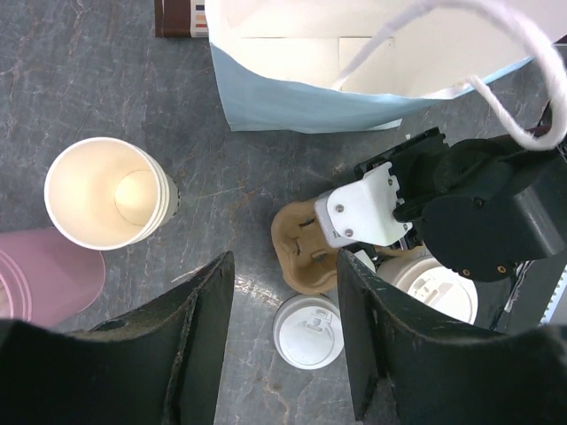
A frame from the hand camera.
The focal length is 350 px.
Estimate how much forward motion is left before the fingertips draw level with the round white lid seen at (x=439, y=288).
Answer:
72 mm.
You're trying to reach the round white lid seen at (x=439, y=288). Move left or right?
Answer:
Right.
